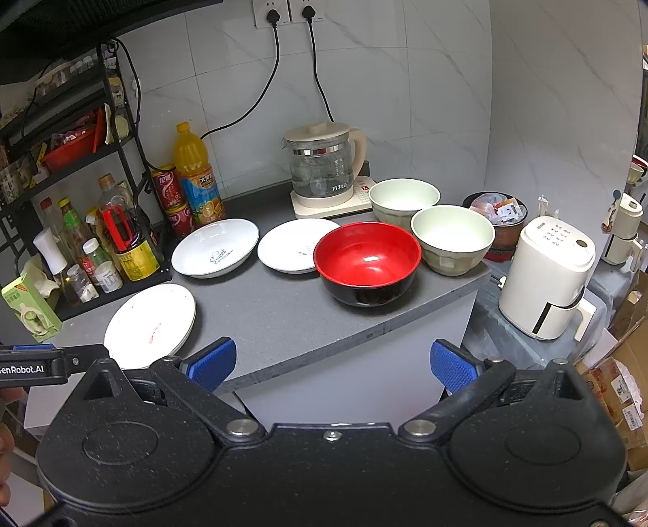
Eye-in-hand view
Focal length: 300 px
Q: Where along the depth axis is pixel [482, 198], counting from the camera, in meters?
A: about 0.907 meters
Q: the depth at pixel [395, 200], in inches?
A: about 25.7 inches
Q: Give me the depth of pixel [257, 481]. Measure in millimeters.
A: about 40 millimeters
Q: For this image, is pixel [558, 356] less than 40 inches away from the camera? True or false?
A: true
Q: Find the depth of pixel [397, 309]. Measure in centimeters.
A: about 45.2 centimeters
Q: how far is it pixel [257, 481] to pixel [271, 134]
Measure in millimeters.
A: about 764 millimeters
